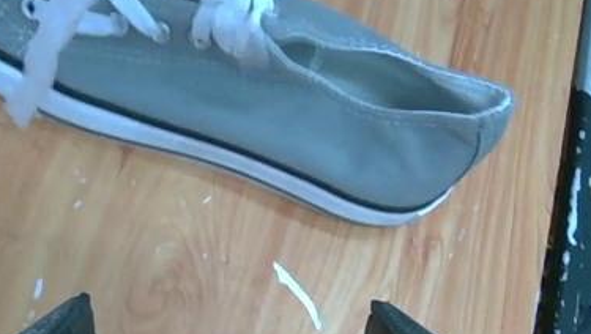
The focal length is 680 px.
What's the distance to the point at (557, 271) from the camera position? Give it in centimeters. 33.4 centimeters
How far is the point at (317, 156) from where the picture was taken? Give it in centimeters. 27.6 centimeters
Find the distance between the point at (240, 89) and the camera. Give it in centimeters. 27.3 centimeters
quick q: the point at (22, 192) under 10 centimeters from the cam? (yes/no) no
